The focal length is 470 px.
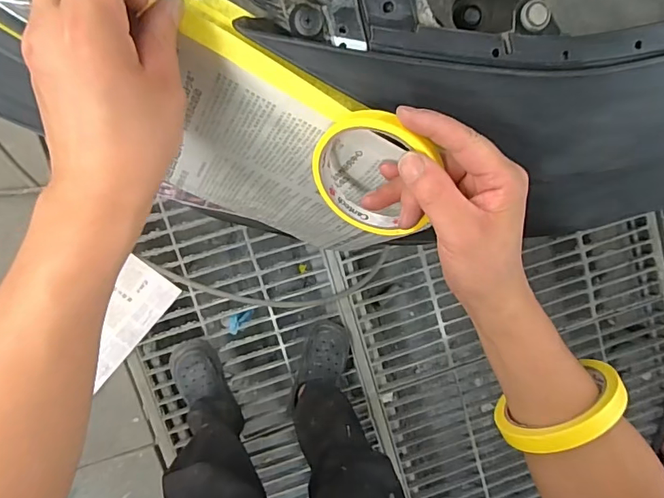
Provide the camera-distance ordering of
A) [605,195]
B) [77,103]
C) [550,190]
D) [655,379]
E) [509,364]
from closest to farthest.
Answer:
1. [77,103]
2. [509,364]
3. [550,190]
4. [605,195]
5. [655,379]

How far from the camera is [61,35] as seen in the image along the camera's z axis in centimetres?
21.8

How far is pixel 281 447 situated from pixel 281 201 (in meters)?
1.232

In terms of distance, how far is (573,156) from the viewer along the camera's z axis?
0.345 meters

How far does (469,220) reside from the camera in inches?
11.22

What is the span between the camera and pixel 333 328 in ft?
3.881

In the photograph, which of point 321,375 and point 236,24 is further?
point 321,375

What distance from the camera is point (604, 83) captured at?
12.45 inches

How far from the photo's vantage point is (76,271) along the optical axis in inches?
9.37

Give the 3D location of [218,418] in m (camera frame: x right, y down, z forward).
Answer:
(-0.252, 0.375, 1.026)

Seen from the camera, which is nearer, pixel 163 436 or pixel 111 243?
pixel 111 243

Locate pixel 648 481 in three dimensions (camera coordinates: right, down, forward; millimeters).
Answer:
(222, 163, 319)

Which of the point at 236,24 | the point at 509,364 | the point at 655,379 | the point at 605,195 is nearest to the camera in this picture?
the point at 236,24

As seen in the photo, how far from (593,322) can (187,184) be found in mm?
1234

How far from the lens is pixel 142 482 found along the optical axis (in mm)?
1210

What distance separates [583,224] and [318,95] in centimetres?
27.3

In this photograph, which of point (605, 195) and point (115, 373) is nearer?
point (605, 195)

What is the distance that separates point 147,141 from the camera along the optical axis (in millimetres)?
249

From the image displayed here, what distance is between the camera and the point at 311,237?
19.33 inches

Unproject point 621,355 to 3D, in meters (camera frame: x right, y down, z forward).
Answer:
(0.949, 0.349, 1.508)

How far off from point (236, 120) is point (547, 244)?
128.2 centimetres

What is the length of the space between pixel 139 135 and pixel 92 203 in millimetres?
42

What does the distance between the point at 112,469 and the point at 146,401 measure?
0.194 meters
